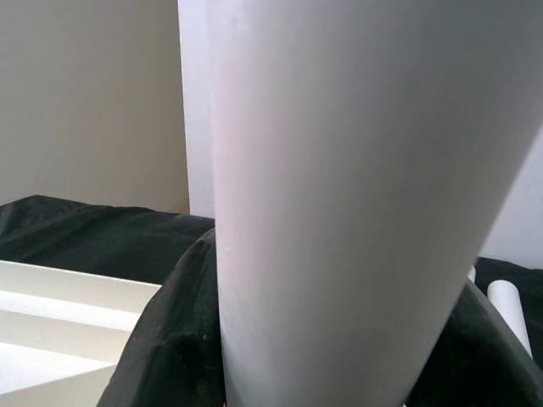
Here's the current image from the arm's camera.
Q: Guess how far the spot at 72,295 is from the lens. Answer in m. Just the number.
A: 0.281
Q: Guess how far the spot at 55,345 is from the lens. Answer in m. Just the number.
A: 0.236
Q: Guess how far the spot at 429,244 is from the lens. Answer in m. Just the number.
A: 0.053
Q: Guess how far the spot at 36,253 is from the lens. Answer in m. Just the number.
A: 0.394
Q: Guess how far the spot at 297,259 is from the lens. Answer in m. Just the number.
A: 0.055
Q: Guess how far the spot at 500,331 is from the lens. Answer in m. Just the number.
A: 0.062
